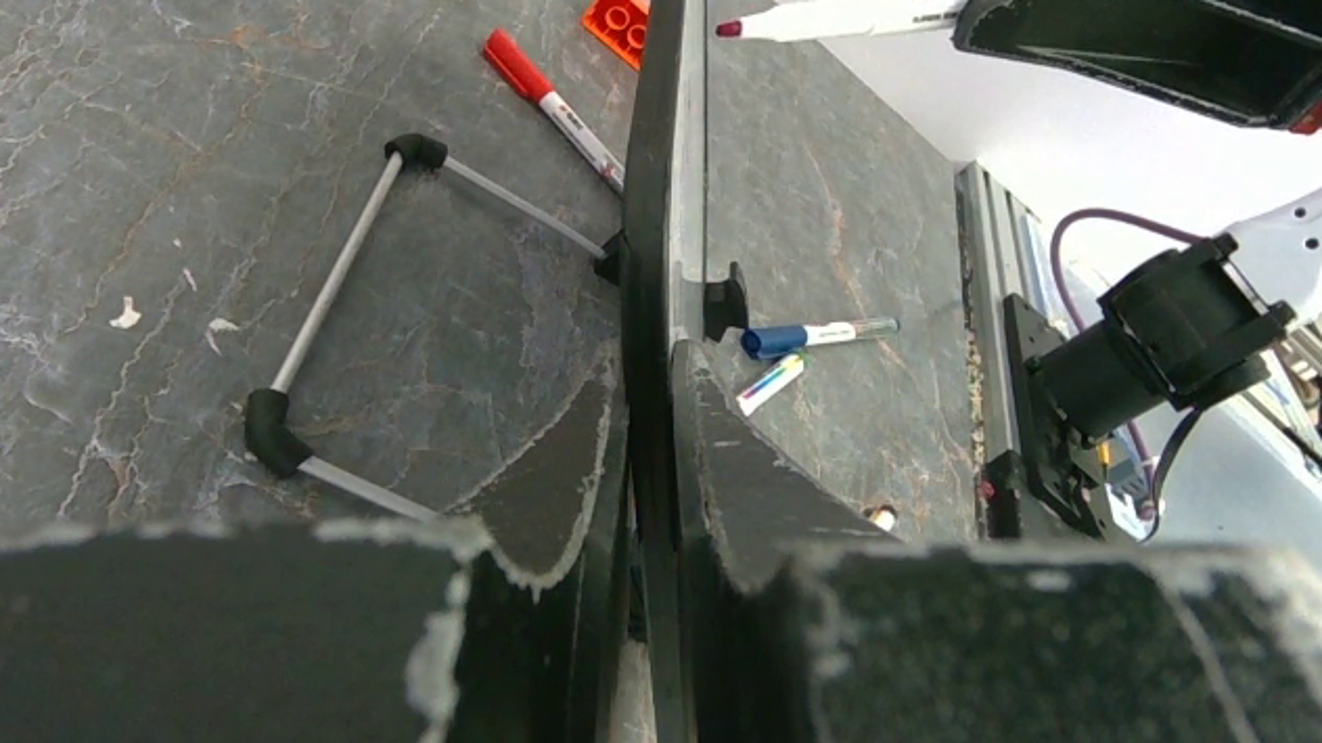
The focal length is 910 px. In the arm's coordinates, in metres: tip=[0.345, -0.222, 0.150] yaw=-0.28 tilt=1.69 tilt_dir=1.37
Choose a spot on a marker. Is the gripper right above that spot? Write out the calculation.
Marker: at (896, 11)
Spot straight below the gripper: (338, 666)
Gap right in the image ~ 0.034 m
Gap up in the image ~ 0.082 m
Image right, in the arm's axes = (cos(yaw), sin(yaw)) = (cos(-0.28), sin(-0.28)) = (0.961, -0.276)
Image up, in the arm's axes = (-sin(yaw), cos(yaw)) = (0.276, 0.961)
Move = gap right * image right + gap up * image up = 0.034 * (0.961, -0.276) + 0.082 * (0.276, 0.961) = (0.055, 0.069) m
Goal = tip + move = (0.345, -0.222) + (0.055, 0.069) = (0.400, -0.153) m
Distance to move = sqrt(0.055**2 + 0.069**2) = 0.088 m
Lined up (within 0.02 m)? 0.088 >= 0.02, so no
